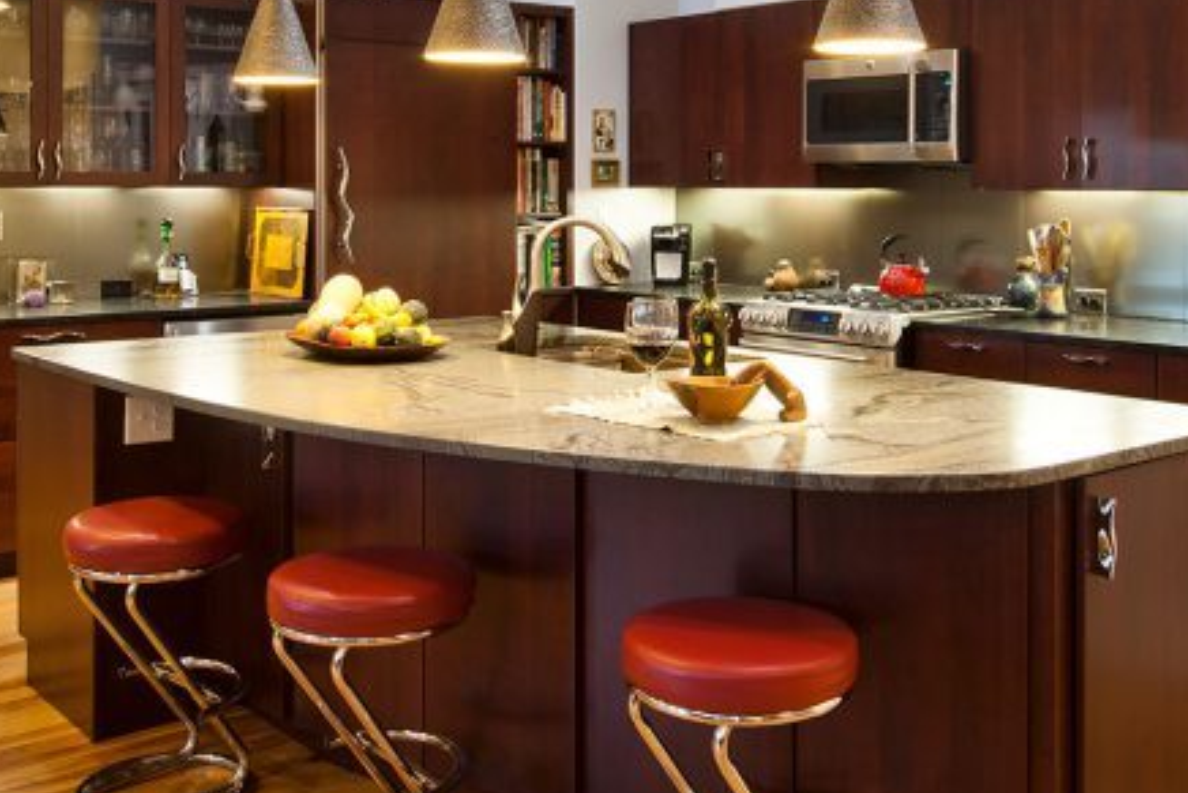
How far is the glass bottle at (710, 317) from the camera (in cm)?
257.4
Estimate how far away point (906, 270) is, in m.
5.266
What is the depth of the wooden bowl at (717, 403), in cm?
248.8
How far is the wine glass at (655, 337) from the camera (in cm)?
290.4
